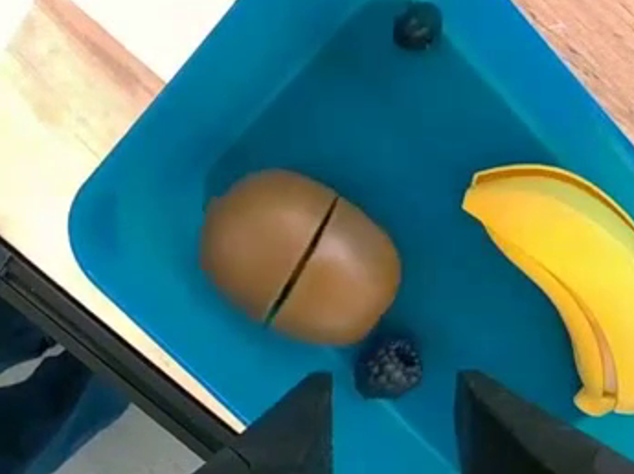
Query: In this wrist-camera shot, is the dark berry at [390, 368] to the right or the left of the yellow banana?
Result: left
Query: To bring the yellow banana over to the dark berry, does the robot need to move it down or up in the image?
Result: down
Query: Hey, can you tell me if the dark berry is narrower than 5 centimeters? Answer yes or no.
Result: yes
